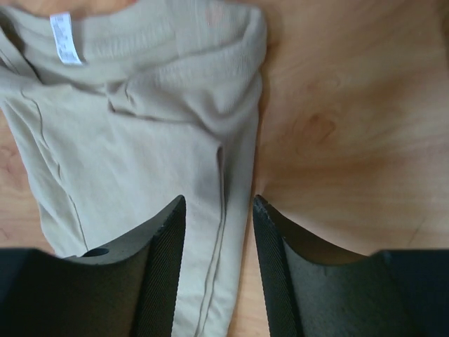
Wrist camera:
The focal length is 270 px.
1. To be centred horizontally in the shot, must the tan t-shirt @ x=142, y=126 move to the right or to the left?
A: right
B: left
A: right
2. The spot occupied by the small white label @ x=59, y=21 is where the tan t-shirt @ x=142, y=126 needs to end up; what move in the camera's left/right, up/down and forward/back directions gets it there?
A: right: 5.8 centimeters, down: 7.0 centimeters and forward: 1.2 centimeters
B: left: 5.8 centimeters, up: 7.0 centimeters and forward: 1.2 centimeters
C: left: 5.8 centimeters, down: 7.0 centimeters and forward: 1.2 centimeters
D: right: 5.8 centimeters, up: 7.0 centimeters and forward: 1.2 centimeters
B: left: 5.8 centimeters, up: 7.0 centimeters and forward: 1.2 centimeters
